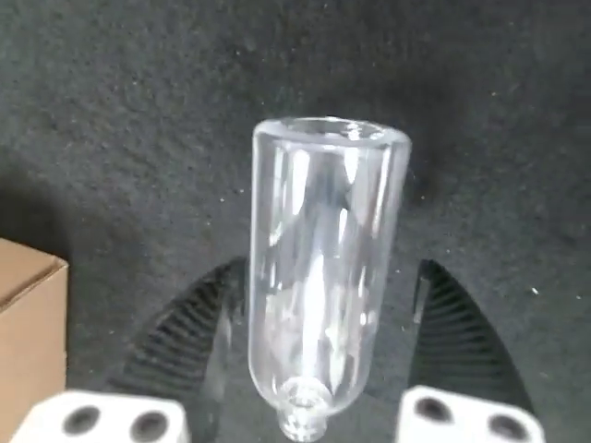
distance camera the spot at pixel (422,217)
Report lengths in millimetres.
137 mm.
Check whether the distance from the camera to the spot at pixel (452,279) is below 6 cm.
No.
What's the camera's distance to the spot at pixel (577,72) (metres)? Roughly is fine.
0.11 m.
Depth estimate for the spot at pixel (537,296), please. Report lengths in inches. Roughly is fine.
6 in.
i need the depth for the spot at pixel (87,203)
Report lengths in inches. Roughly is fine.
6 in.
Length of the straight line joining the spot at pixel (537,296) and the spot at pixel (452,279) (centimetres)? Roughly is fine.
5 cm.
